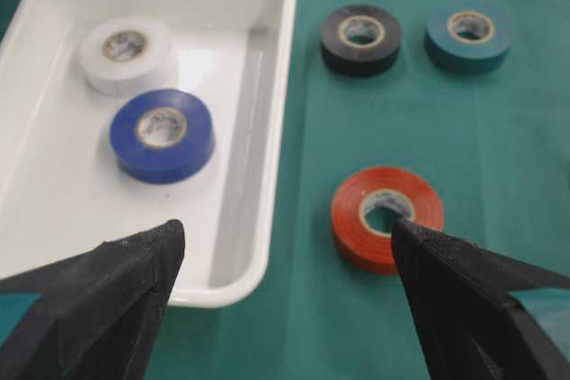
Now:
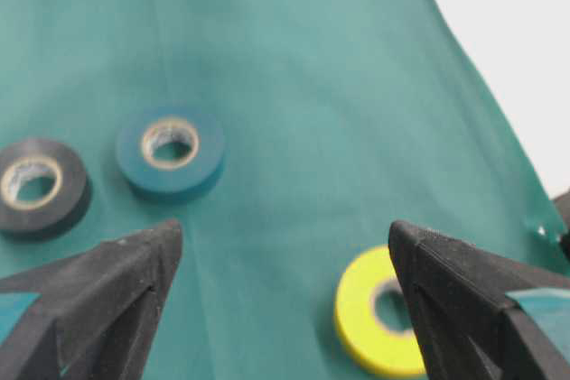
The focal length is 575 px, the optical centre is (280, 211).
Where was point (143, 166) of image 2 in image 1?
[447, 36]
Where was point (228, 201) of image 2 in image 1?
[508, 80]
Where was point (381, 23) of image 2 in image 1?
out of view
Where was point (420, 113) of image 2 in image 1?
out of view
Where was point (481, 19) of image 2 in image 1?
out of view
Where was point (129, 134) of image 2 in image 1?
[438, 14]
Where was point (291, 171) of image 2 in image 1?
[565, 70]
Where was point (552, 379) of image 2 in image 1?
on the gripper
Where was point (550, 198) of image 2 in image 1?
out of view
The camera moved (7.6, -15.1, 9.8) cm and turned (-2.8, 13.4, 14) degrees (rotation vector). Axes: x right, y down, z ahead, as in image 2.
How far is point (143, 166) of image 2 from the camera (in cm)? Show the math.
In image 1: (447, 36)
Lens distortion: small
Without the rotation = (447, 36) rotated by (2.8, -13.4, -14) degrees = (262, -8)
Parallax in y = -8 − 166 = -174 px
Pixels from centre = -8 − 211 = -219 px
Depth = (focal length × move down − pixels from centre × move ahead) ÷ parallax = (575 × (-15.1) − (-219) × 9.8) ÷ (-174) = (-8682.5 − (-2146.2)) ÷ (-174) = -6536.3 ÷ (-174) = 37.6 cm
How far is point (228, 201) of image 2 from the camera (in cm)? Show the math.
In image 1: (508, 80)
Lens distortion: small
Without the rotation = (508, 80) rotated by (2.8, -13.4, -14) degrees = (327, 25)
Parallax in y = 25 − 201 = -176 px
Pixels from centre = 25 − 211 = -186 px
Depth = (focal length × move down − pixels from centre × move ahead) ÷ parallax = (575 × (-15.1) − (-186) × 9.8) ÷ (-176) = (-8682.5 − (-1822.8)) ÷ (-176) = -6859.7 ÷ (-176) = 39.0 cm
